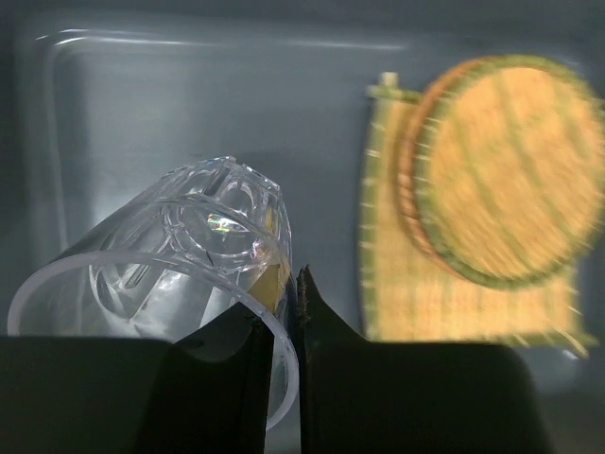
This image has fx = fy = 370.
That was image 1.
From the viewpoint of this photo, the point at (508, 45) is 31.2 cm away.
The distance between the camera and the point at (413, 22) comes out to 27.4 cm.
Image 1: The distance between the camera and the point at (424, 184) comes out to 27.1 cm.
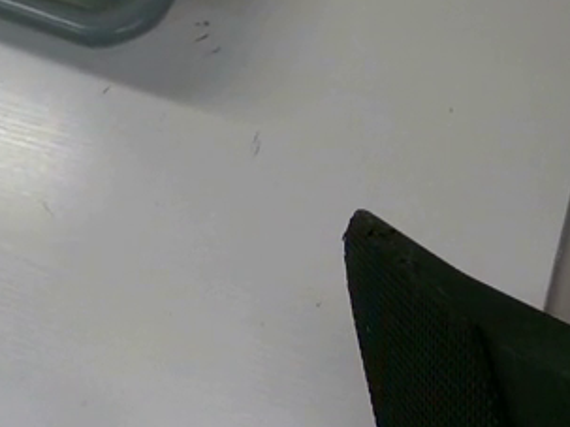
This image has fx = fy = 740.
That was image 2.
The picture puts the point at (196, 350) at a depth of 53.9 cm.
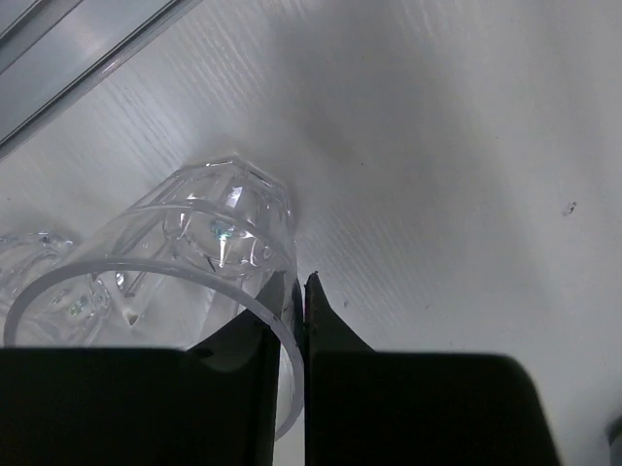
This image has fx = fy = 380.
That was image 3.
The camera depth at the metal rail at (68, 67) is 15.5 cm.
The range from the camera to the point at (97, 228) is 18.5 cm.
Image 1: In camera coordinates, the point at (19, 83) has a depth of 21.6 cm.
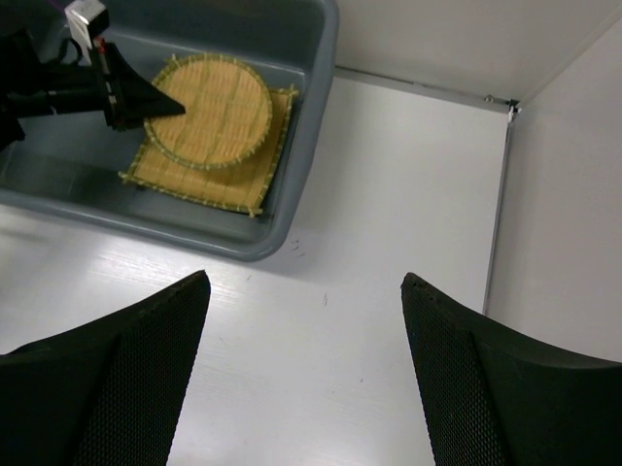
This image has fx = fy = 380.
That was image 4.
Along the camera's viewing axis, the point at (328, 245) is 58.5 cm out.
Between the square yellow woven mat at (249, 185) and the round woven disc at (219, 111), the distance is 12.2 cm.
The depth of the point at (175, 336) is 11.6 cm.
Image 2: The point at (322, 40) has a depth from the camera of 55.0 cm.
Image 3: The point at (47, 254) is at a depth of 18.5 cm.
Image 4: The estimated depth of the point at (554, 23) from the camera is 47.5 cm.
